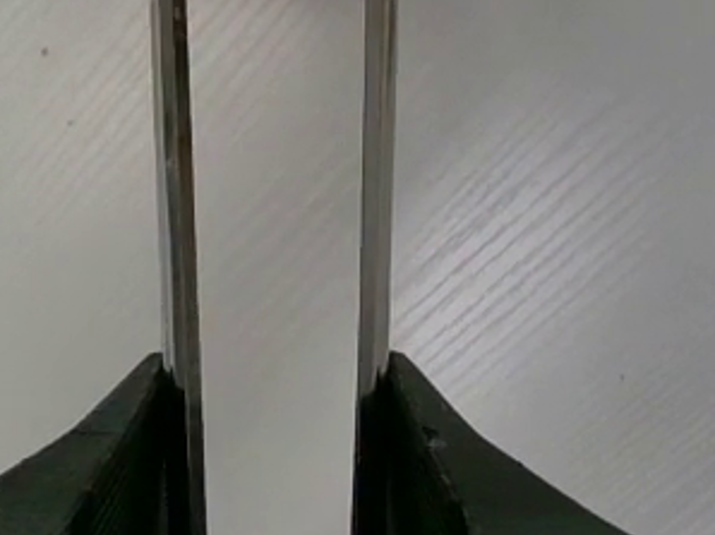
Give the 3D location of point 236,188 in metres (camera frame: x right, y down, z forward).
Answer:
(-0.036, -0.023, 0.272)

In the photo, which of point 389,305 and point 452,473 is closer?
point 452,473

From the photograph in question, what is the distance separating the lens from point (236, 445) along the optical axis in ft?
0.971

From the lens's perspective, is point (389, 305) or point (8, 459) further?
point (8, 459)

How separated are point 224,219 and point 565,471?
12.9 centimetres

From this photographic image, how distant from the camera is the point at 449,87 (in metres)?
0.262

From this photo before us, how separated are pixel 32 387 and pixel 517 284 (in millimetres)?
154

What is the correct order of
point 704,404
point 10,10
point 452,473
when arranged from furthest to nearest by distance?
point 704,404 > point 10,10 > point 452,473

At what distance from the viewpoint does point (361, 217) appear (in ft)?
0.891

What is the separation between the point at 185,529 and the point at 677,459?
0.202 meters

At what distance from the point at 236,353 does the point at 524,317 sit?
0.087 metres

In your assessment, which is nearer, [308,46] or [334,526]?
[308,46]

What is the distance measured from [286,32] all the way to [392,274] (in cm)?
7.6

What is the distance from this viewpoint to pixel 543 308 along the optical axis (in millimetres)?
279

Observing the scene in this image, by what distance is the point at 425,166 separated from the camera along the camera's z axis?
26.8 cm

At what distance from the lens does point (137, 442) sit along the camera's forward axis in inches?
4.00

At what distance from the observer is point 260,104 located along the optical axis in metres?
0.265

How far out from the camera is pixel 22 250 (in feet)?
0.919

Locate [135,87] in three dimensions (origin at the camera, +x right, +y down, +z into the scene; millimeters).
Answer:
(-64, -52, 265)

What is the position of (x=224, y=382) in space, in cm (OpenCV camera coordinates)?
(-4.1, 3.5, 29.0)

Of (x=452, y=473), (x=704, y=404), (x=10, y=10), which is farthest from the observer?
(x=704, y=404)

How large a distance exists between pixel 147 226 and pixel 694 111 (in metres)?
0.158

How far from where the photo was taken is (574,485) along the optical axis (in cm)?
29.5
